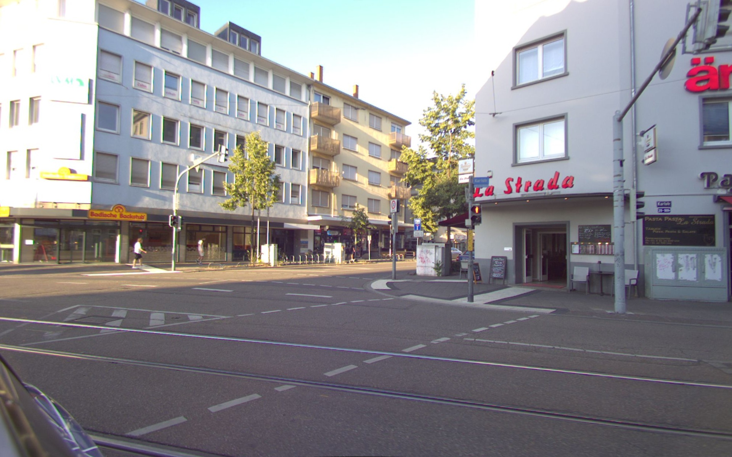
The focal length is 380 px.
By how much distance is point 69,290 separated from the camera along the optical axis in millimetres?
12093

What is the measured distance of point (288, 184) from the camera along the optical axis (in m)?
33.4

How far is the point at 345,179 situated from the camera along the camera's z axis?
38965 millimetres

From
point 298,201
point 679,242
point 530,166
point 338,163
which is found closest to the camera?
point 679,242

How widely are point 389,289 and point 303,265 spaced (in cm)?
1566

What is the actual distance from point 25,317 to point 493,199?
49.1ft

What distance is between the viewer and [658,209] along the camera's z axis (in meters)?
12.4

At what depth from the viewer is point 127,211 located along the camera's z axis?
23.9 meters

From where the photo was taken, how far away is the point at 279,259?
2701 cm

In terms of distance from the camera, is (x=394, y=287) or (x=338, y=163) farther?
(x=338, y=163)

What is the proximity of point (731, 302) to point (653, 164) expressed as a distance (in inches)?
180

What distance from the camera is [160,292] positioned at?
38.5 ft

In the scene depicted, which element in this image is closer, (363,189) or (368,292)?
(368,292)

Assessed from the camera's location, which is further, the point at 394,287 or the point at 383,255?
the point at 383,255

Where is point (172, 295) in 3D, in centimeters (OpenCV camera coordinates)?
(-555, 197, 1123)

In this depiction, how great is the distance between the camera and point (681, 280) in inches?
460

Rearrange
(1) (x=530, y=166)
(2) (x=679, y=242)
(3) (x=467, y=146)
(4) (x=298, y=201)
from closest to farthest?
(2) (x=679, y=242) → (1) (x=530, y=166) → (3) (x=467, y=146) → (4) (x=298, y=201)

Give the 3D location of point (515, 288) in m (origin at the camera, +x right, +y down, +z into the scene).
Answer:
(5.83, 2.23, 14.29)

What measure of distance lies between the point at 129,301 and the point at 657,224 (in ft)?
52.4

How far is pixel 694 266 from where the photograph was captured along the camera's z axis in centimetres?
1160

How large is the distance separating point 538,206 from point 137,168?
77.9 feet

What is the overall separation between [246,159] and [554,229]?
23.1m

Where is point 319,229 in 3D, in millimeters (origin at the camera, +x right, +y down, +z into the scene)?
(-3668, 190, 33852)
